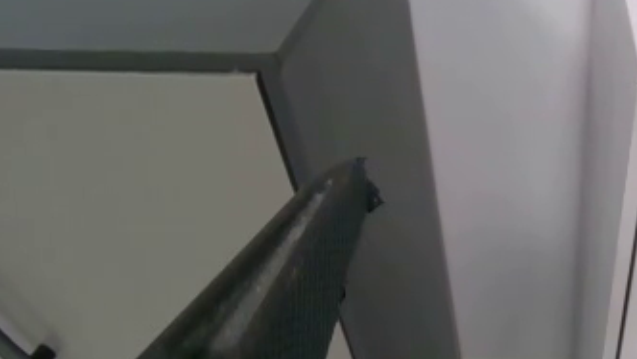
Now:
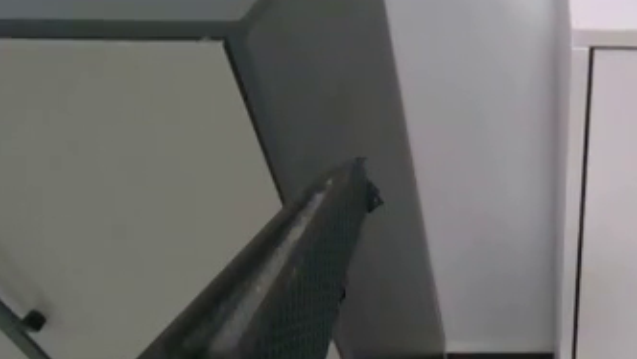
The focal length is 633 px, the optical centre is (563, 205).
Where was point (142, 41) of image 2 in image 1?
[167, 73]
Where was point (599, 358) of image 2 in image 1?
out of view
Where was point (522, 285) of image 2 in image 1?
[544, 303]
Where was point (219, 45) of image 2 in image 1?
[251, 77]
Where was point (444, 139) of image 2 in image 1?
[468, 156]
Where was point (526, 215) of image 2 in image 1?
[551, 234]
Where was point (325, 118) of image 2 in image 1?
[355, 146]
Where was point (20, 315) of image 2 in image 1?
[28, 351]
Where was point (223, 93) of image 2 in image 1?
[253, 128]
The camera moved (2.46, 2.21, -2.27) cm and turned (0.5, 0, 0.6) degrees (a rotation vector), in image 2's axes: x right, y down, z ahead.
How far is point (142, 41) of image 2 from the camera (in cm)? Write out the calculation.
Match in image 1: (167, 73)
Lens distortion: small
Corrected for the turn = (167, 73) rotated by (-0.5, 0, -0.6) degrees = (166, 83)
Disparity in y = 83 - 41 = 42 px
Pixels from centre = 83 - 205 = -122 px
Depth = (focal length · move down - pixels from centre · move ahead) / disparity = (633 · 2.21 - (-122) · (-2.27)) / 42 = (1398.93 - 276.94) / 42 = 1121.99 / 42 = 26.7 cm
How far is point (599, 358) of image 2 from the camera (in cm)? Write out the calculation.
Match in image 1: out of view, so can't triangulate
Estimated depth ≈ 40.6 cm
